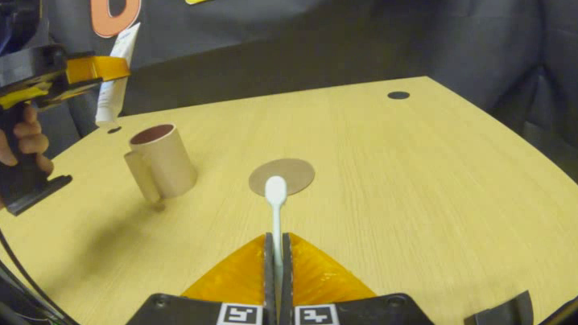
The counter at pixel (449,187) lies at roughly 25.6 centimetres from the camera.
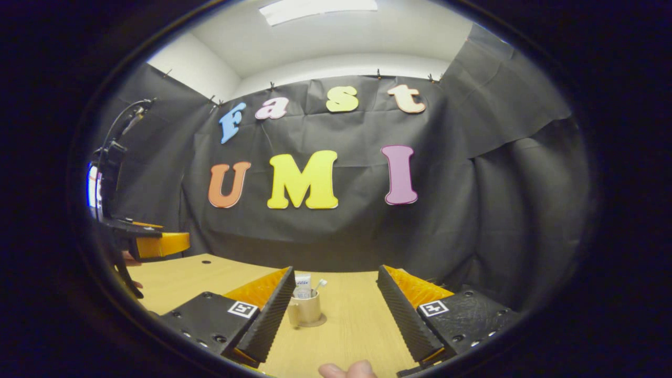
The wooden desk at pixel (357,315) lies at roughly 34.1 centimetres from the camera.
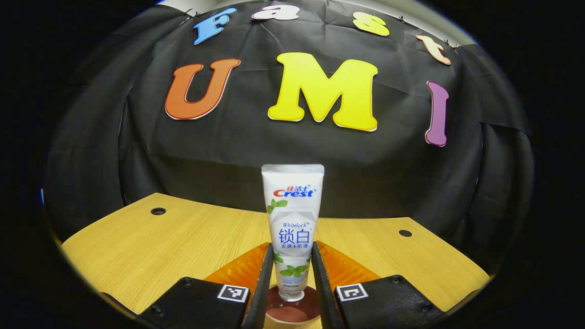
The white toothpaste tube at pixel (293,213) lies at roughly 10.4 centimetres from the camera.
